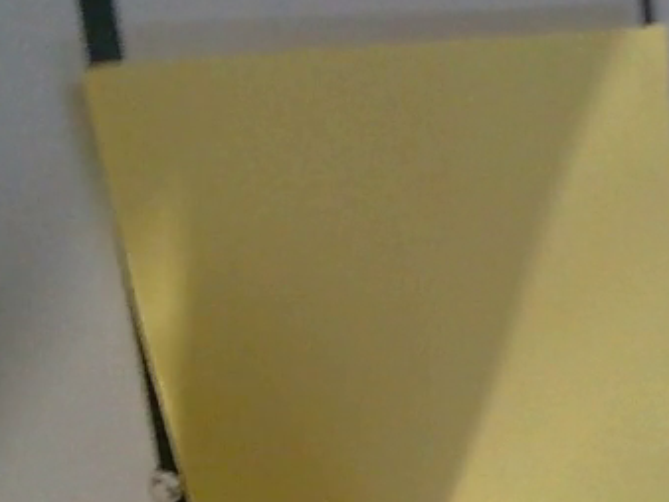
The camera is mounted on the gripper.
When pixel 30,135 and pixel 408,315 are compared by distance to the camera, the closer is pixel 30,135.
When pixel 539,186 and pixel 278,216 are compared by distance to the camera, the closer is pixel 278,216.
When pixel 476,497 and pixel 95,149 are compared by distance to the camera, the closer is pixel 95,149.
